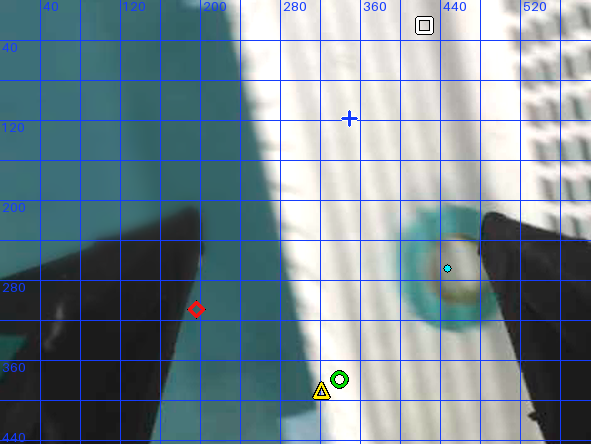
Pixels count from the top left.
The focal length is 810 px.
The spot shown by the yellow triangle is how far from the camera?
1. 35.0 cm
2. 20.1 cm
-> 1. 35.0 cm
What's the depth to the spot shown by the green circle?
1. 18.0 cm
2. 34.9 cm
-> 2. 34.9 cm
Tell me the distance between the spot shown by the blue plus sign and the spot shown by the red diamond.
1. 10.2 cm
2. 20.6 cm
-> 1. 10.2 cm
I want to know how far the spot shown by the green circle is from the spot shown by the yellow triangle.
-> 0.9 cm
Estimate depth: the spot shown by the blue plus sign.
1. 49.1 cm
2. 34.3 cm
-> 2. 34.3 cm
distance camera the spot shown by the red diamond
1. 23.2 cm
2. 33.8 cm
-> 2. 33.8 cm
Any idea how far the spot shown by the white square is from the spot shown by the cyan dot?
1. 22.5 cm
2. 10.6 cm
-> 2. 10.6 cm
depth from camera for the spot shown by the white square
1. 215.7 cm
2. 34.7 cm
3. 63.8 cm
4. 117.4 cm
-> 2. 34.7 cm
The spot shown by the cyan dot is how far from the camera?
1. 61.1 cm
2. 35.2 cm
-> 2. 35.2 cm
